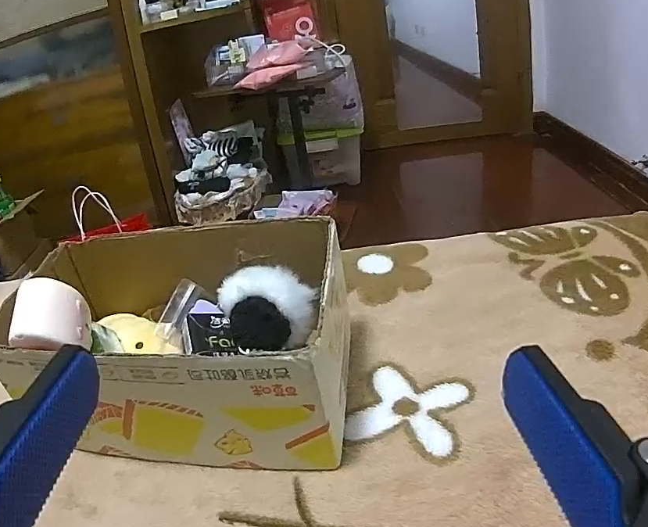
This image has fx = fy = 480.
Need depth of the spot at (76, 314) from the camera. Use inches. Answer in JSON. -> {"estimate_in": 11}
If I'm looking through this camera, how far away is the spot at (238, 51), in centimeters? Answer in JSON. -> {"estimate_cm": 126}
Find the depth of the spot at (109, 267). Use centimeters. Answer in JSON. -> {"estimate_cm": 39}
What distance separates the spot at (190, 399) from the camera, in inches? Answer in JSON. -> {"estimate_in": 10}
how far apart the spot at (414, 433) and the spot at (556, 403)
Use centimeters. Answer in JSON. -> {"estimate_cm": 24}
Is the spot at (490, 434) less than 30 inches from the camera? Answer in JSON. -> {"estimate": true}
